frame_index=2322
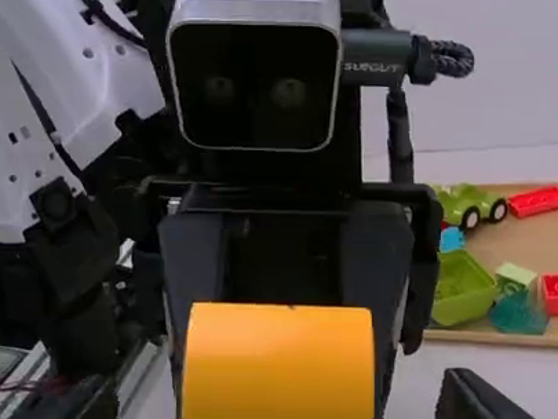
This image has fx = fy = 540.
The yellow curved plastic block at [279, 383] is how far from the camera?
8.6 cm

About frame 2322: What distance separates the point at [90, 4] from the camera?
28.0 cm

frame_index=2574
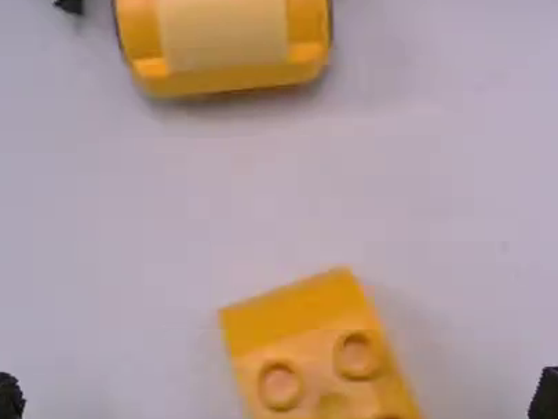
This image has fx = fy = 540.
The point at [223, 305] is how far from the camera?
13.5 cm

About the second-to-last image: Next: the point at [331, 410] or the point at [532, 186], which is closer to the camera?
the point at [331, 410]

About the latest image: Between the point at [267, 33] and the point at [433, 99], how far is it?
5.6 cm

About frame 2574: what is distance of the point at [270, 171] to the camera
15.1 cm

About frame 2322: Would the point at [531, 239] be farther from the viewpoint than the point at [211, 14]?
yes

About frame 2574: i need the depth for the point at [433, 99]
16.0 cm

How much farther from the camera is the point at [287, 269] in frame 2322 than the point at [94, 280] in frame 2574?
2.9 cm

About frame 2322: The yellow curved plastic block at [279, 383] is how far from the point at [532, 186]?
65.5 cm

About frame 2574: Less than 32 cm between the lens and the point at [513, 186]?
yes

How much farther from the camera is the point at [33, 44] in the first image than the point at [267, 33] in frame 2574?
13.8 cm

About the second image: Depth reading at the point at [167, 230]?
14.4 cm

